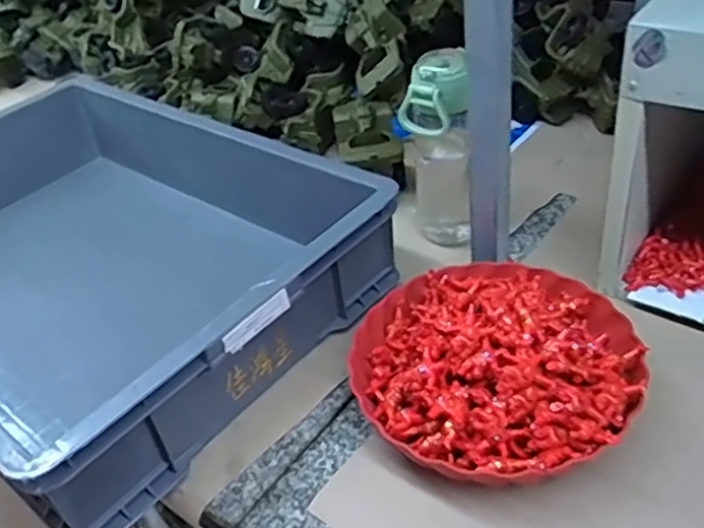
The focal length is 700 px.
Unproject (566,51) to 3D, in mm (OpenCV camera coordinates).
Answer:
(288, -286, 940)

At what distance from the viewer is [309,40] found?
1.095m

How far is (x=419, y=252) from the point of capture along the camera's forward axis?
814mm

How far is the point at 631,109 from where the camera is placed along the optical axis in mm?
597

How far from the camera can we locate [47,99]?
100.7 centimetres

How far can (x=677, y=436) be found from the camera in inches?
22.75

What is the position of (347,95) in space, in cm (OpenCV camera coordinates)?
(-0.6, -25.6, 106.4)

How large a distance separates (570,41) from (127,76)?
0.719m

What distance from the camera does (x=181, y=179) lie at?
100.4cm

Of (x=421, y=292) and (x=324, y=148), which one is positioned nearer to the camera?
(x=421, y=292)

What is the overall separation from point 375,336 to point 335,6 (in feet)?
2.002

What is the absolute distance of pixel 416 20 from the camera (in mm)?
1100

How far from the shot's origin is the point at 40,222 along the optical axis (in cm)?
103.5

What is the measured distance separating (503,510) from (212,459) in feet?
0.810

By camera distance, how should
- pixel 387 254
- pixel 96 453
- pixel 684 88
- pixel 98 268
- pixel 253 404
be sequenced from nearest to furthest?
1. pixel 96 453
2. pixel 684 88
3. pixel 253 404
4. pixel 387 254
5. pixel 98 268

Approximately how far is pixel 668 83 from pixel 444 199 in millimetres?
286

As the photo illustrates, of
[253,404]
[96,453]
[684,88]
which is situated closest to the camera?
[96,453]

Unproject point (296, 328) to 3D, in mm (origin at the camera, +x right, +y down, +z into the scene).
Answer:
(-54, 62, 672)

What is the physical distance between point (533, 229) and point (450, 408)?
358mm

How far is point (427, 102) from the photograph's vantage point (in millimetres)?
699

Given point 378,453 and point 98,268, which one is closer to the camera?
point 378,453

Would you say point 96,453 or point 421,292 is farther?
point 421,292

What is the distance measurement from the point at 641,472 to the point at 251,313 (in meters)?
0.336
